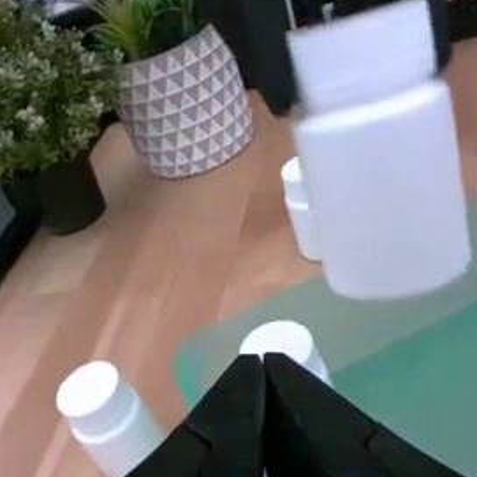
Suppose a toy car drives from the cap at [365, 55] straight to the photo's left side. Does it have to cross the middle of the photo?
[A] no
[B] yes
B
Which of the bottle at [374, 127] or the cap at [365, 55] would be the wrong answer to 'which is smaller in real life?'
[A] the cap
[B] the bottle
B
If a list named the cap at [365, 55] as the bulky one and the bottle at [374, 127] as the compact one, would the list contain an error?
[A] no
[B] yes
B
